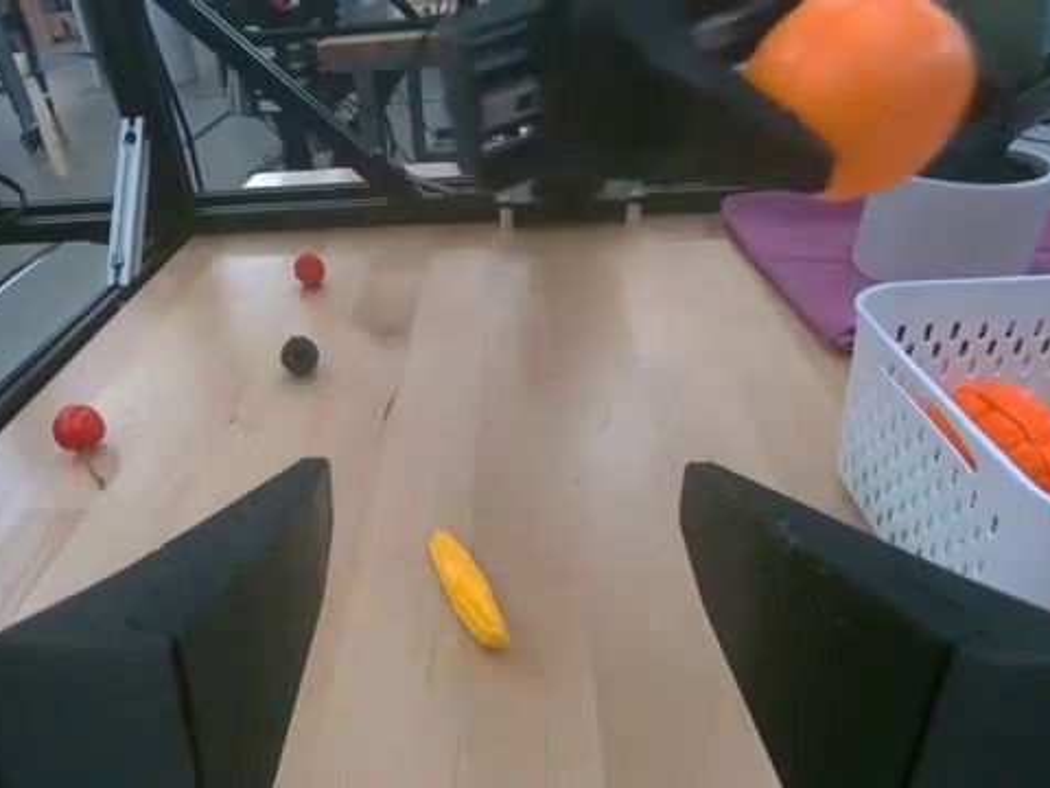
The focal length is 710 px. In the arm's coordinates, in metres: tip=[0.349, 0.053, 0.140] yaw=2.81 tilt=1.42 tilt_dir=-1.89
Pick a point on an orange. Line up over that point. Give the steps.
Orange: at (865, 62)
Spot straight below the gripper: below the image
Gap right in the image ≈ 0.105 m
Gap up in the image ≈ 0.115 m
Image right, in the arm's axes = (cos(yaw), sin(yaw)) = (cos(2.81), sin(2.81)) = (-0.946, 0.326)
Image up, in the arm's axes = (-sin(yaw), cos(yaw)) = (-0.326, -0.946)
Move = gap right × image right + gap up × image up = 0.105 × (-0.946, 0.326) + 0.115 × (-0.326, -0.946) = (-0.137, -0.075) m
Target = tip + move = (0.349, 0.053) + (-0.137, -0.075) = (0.212, -0.022) m
Distance to move = √((-0.137)² + (-0.075)²) = 0.156 m
Already lined up (within 0.02 m)? 0.156 ≥ 0.02, so no
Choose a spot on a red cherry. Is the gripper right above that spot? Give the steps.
Red cherry: at (77, 427)
Spot straight below the gripper: below the image
Gap right in the image ≈ -0.217 m
Gap up in the image ≈ 0.241 m
Image right, in the arm's axes = (cos(yaw), sin(yaw)) = (cos(2.81), sin(2.81)) = (-0.946, 0.326)
Image up, in the arm's axes = (-sin(yaw), cos(yaw)) = (-0.326, -0.946)
Move = gap right × image right + gap up × image up = -0.217 × (-0.946, 0.326) + 0.241 × (-0.326, -0.946) = (0.127, -0.299) m
Target = tip + move = (0.349, 0.053) + (0.127, -0.299) = (0.476, -0.246) m
Distance to move = √(0.127² + (-0.299)²) = 0.325 m
Lined up (within 0.02 m)? 0.325 ≥ 0.02, so no
